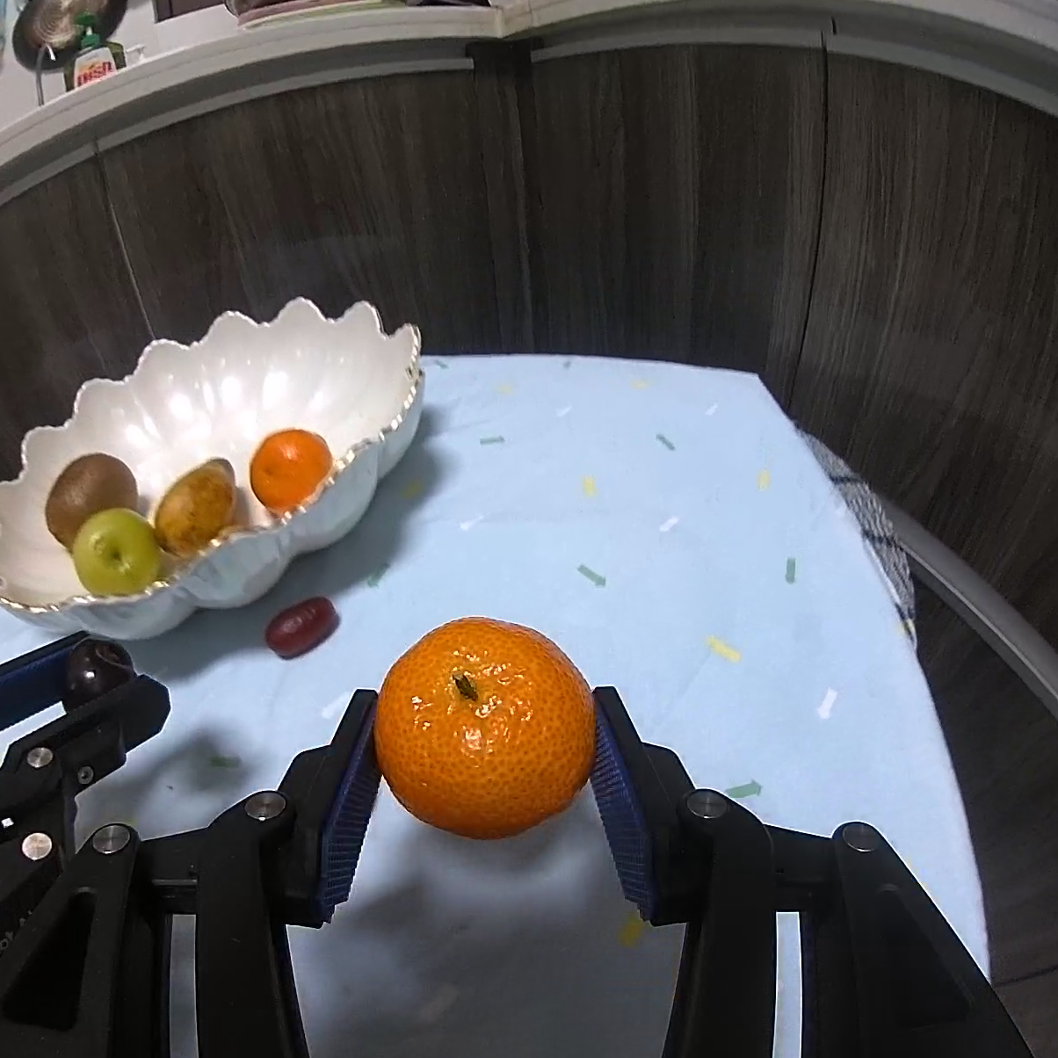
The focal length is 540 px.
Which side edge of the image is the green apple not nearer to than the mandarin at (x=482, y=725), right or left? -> Right
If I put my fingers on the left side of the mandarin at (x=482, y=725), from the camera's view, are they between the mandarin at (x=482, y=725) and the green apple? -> Yes
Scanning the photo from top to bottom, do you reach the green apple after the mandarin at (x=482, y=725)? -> No
